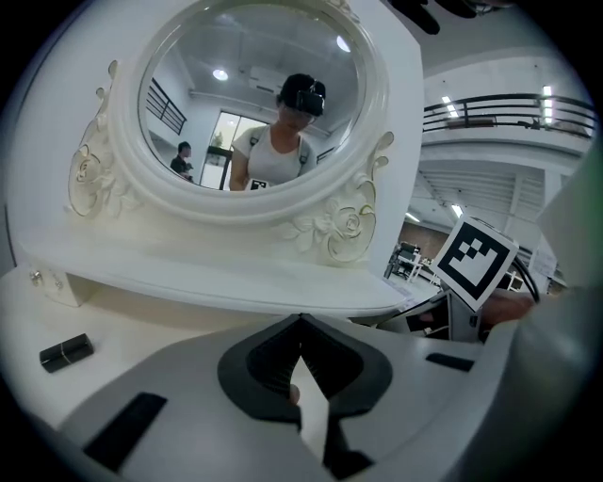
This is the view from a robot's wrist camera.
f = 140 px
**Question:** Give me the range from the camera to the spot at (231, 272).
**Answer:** Roughly 17.4 cm

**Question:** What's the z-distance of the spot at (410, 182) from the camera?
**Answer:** Roughly 36.7 cm

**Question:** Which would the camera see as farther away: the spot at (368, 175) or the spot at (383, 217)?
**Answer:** The spot at (383, 217)

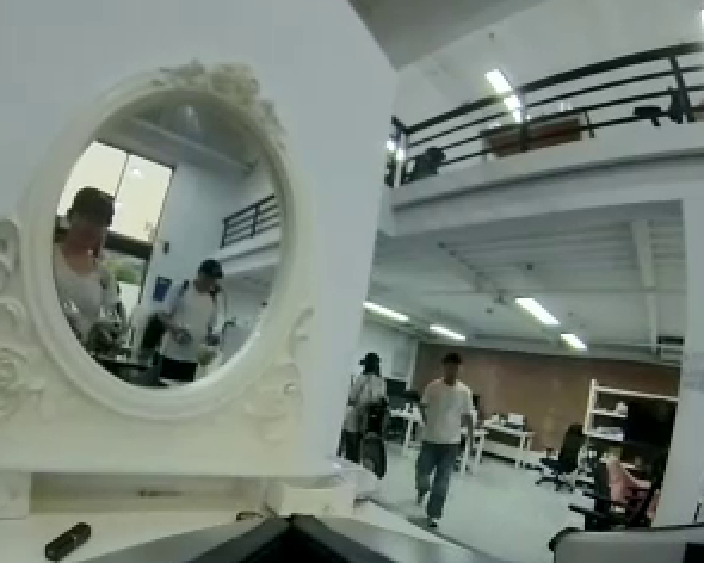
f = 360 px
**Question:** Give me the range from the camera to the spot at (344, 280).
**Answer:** Roughly 93.5 cm

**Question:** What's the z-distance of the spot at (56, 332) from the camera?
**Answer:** Roughly 43.7 cm

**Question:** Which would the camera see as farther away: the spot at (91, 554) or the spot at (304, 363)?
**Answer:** The spot at (304, 363)

